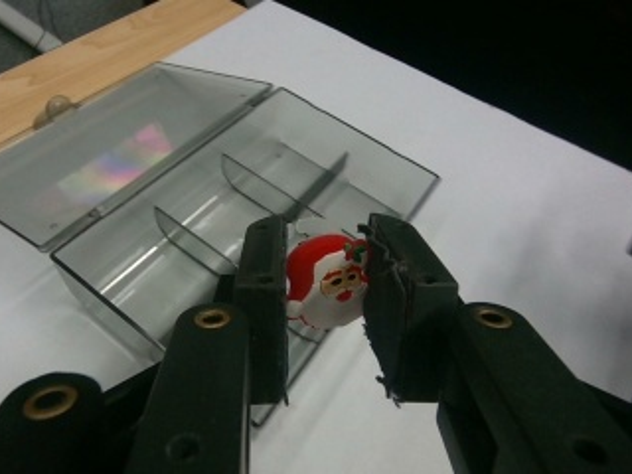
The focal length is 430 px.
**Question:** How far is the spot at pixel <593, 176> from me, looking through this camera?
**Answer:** Around 36.8 centimeters

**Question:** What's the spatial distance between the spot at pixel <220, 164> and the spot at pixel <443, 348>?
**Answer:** Around 23.1 centimeters

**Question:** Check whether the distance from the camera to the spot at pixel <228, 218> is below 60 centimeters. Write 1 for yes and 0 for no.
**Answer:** 1

